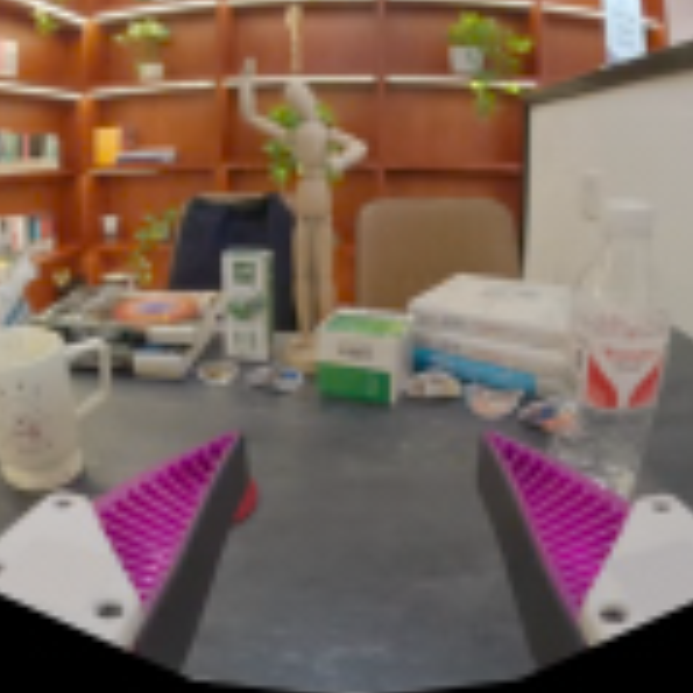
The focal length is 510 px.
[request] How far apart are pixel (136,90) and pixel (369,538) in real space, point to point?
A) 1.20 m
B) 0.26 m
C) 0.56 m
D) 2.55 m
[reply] D
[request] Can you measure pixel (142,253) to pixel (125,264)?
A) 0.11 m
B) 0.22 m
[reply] B
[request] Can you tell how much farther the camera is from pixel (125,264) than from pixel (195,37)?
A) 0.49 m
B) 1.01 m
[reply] A
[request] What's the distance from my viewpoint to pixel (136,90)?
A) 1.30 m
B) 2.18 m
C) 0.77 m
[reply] B
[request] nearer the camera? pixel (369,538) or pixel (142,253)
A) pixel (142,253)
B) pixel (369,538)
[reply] B
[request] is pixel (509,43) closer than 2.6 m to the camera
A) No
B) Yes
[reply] B
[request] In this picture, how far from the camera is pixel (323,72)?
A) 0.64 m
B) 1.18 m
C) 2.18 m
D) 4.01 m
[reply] C
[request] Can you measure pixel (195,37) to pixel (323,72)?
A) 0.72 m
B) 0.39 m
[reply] A
